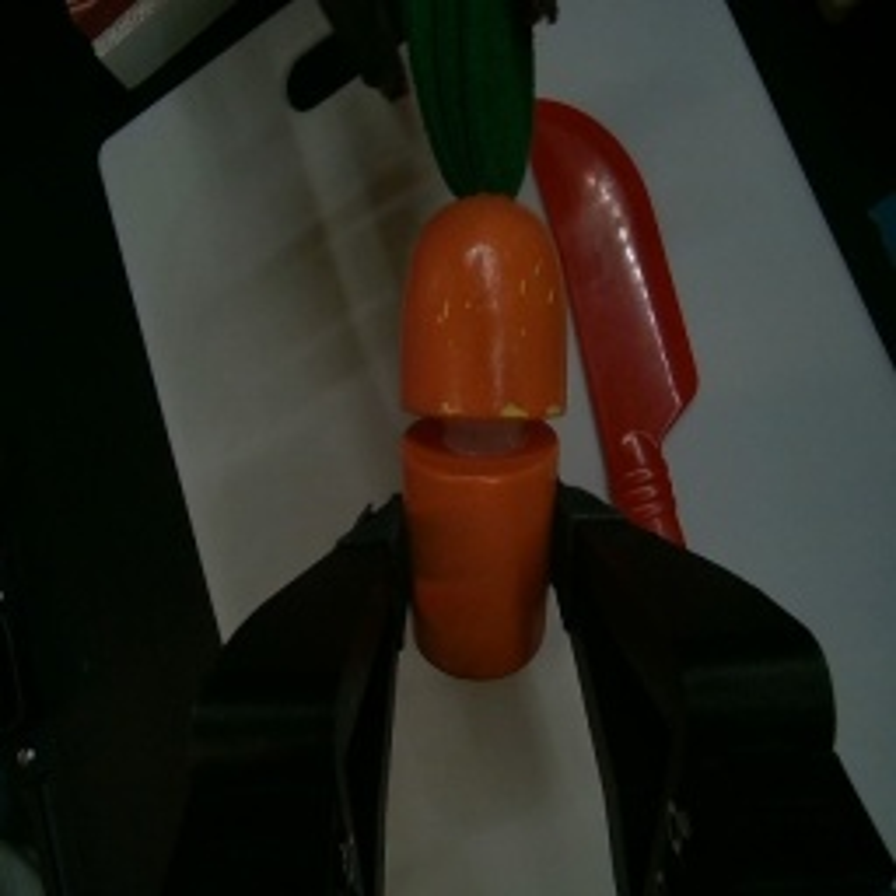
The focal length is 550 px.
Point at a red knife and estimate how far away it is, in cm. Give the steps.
Position in the image: (631, 327)
Endpoints: (578, 329), (677, 306)
Size in pixels = sqrt((677 - 578)^2 + (329 - 306)^2) = 102 px
Real size ≈ 3.7 cm
Depth = focal length * real size / size in pixels = 550 * 3.7 / 102 = 20.0 cm
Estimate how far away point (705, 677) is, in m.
0.072
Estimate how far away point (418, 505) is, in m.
0.117
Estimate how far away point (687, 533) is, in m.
0.201
